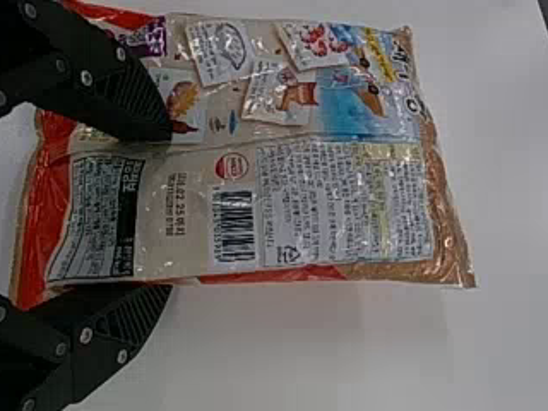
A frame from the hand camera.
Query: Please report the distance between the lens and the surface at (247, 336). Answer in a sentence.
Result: The surface at (247, 336) has a depth from the camera of 0.200m.
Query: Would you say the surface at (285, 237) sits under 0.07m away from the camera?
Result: No.
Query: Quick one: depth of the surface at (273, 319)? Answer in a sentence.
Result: The surface at (273, 319) sits 0.207m from the camera.
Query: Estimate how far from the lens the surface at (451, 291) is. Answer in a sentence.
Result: The z-distance from the camera to the surface at (451, 291) is 0.255m.
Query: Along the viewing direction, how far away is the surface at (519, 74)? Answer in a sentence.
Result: The z-distance from the camera to the surface at (519, 74) is 0.378m.
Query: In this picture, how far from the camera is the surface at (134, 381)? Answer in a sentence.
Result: The estimated depth of the surface at (134, 381) from the camera is 0.177m.
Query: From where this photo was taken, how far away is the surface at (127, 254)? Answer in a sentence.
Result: The surface at (127, 254) has a depth from the camera of 0.179m.
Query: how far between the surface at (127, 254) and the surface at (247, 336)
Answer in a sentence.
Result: distance from the surface at (127, 254) to the surface at (247, 336) is roughly 0.075m
